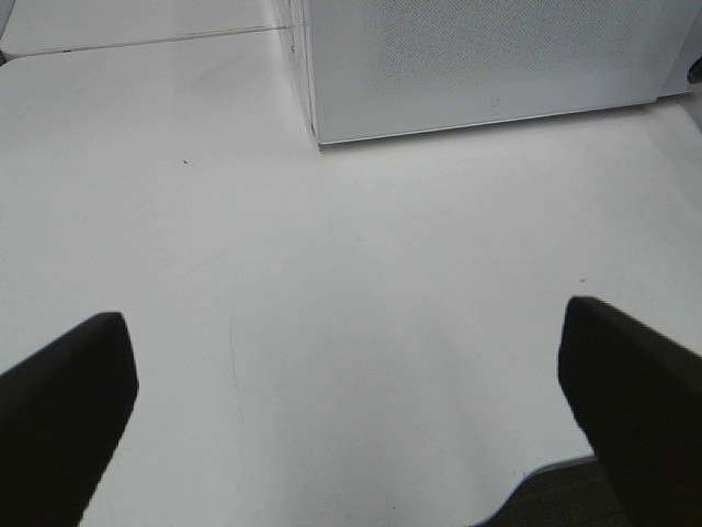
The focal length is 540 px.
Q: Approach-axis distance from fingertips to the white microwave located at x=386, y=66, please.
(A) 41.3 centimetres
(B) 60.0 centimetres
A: A
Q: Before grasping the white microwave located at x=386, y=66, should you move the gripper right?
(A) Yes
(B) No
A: A
